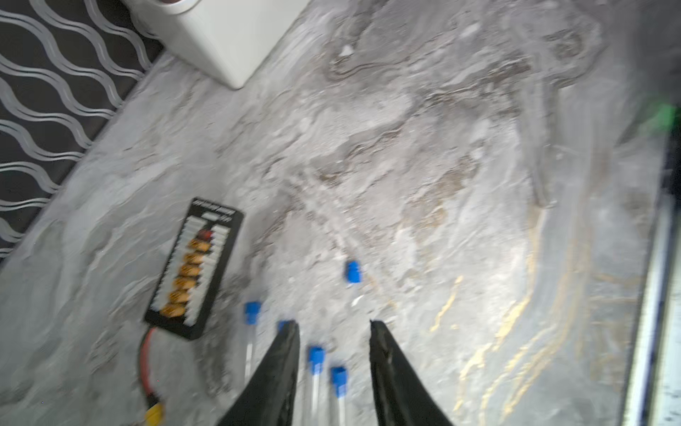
[request] If a vertical line is drawn on the image halfway between the blue stopper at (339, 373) and the yellow connector, is the blue stopper to its left or right?
[reply] Right
[request] After a vertical cut through the gripper's center, which piece, left or right, should I keep to get rid of the test tube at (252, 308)?
[reply] Right
[request] If I tell a helper to swap the blue stopper with the yellow connector, in which direction would they carry the blue stopper across the image, right or left?
[reply] Left
